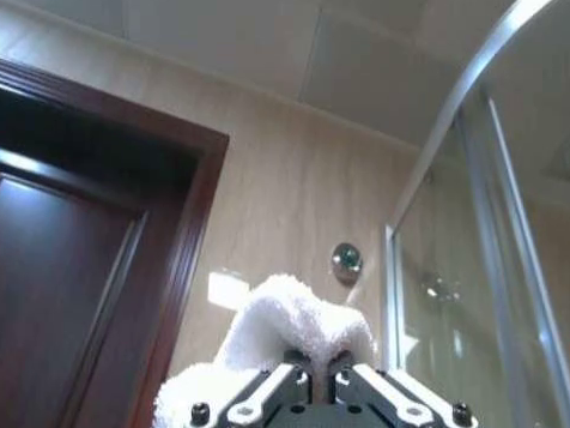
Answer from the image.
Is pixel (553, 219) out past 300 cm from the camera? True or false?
false
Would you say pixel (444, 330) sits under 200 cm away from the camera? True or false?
true
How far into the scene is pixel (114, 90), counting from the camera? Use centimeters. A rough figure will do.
Its depth is about 122 cm.
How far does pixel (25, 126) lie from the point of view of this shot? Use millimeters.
1170 mm or so.
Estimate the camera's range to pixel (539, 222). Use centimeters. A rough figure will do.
The camera is 135 cm from pixel (539, 222).
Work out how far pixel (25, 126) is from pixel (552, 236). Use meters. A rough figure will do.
Around 1.74 m, point to point.
